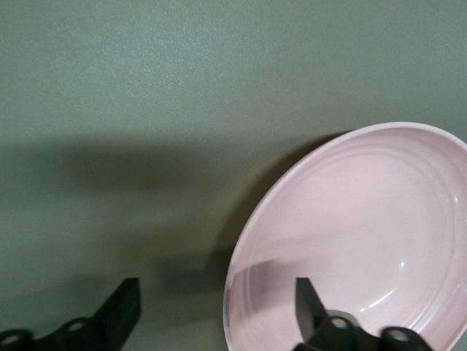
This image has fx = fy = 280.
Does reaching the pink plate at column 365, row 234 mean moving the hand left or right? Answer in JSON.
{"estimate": "right"}
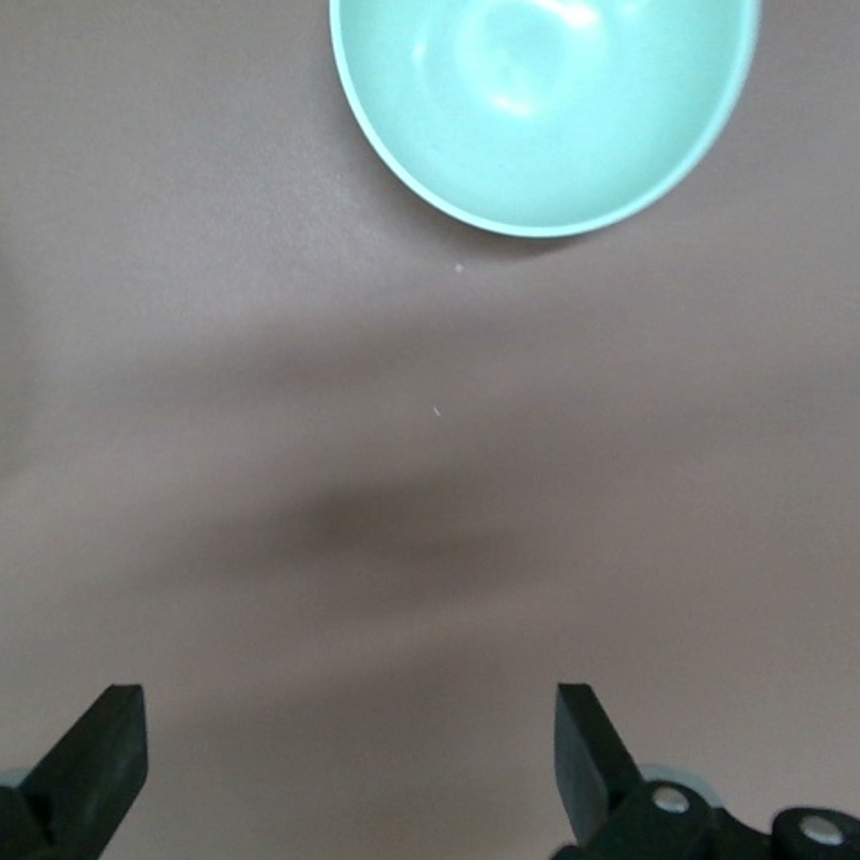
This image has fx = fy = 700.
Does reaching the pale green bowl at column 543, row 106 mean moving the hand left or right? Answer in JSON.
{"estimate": "right"}
